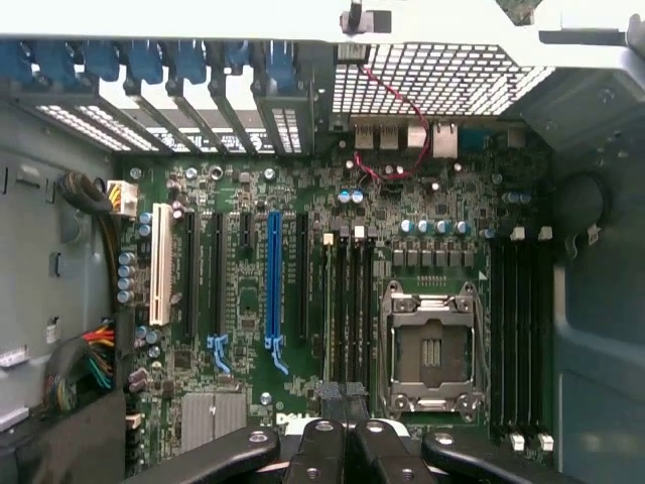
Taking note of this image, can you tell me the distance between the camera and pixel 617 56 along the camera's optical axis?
16.4cm

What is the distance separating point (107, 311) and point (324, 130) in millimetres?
205

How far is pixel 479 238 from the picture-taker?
0.296 m

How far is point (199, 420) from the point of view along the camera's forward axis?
28.1 centimetres

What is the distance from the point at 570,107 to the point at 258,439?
0.739 ft

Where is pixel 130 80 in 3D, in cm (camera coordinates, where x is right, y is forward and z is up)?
(-9.1, 18.6, 7.9)

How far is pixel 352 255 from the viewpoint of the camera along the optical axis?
292 mm

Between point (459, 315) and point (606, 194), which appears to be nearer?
point (606, 194)

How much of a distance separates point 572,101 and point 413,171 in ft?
0.368

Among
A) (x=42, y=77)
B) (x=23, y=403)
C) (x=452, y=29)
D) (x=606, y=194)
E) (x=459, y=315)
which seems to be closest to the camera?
(x=452, y=29)

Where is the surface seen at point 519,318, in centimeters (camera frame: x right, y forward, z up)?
(14.6, 29.1, -5.3)

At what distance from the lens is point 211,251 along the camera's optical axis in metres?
0.291

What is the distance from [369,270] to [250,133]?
127 mm

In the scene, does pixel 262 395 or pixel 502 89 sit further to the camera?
pixel 262 395

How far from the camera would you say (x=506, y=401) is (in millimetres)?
288

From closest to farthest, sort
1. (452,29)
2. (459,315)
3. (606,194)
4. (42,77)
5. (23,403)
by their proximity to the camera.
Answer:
(452,29)
(42,77)
(23,403)
(606,194)
(459,315)

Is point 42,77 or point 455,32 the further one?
point 42,77

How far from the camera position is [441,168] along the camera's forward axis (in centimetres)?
29.8

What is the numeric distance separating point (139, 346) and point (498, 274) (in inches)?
10.48

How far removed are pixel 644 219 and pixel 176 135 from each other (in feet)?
0.915

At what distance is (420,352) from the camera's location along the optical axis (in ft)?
0.951

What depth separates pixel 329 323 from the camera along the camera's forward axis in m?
0.291

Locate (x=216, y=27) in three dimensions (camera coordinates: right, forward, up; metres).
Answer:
(-0.039, 0.147, 0.082)
